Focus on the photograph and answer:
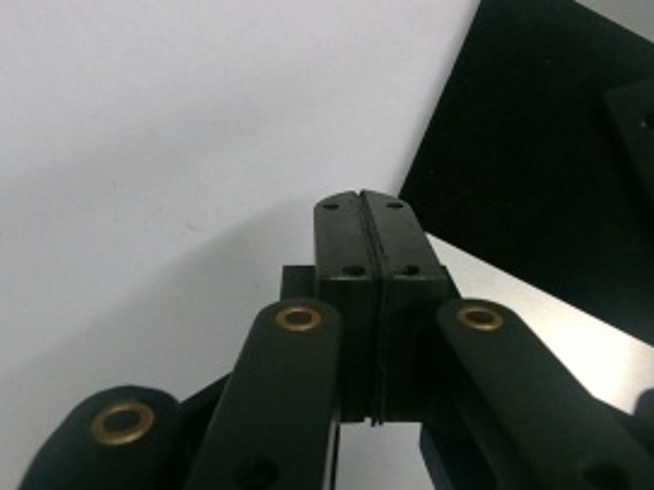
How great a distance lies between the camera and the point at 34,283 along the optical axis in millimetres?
113

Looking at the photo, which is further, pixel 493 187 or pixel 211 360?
pixel 493 187

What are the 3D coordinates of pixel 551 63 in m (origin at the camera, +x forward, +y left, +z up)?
(0.172, -0.073, 0.059)

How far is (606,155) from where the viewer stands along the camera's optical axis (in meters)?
0.16

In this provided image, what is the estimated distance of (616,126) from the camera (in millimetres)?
164

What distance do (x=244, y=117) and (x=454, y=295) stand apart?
0.269ft

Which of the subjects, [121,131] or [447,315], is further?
[121,131]

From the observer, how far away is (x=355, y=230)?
9.5 centimetres

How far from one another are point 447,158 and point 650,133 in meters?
0.07

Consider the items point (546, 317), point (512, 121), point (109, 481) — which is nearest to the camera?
point (109, 481)

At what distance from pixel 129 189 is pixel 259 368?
0.257 ft

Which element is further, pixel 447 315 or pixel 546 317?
pixel 546 317

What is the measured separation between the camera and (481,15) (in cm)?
17.2

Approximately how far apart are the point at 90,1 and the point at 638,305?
6.81 inches

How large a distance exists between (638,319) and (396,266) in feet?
0.33

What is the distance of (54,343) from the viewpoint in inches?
4.32

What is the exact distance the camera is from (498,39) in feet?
0.56

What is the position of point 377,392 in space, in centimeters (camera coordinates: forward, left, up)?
(8.3, -0.8, -2.3)

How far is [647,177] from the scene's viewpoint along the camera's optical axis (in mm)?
158

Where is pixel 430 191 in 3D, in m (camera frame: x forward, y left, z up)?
(0.144, -0.028, 0.014)

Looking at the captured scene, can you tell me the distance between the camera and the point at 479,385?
0.202 ft

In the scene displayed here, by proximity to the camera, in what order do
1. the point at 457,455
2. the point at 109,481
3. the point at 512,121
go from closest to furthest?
the point at 109,481, the point at 457,455, the point at 512,121

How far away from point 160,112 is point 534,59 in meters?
0.12
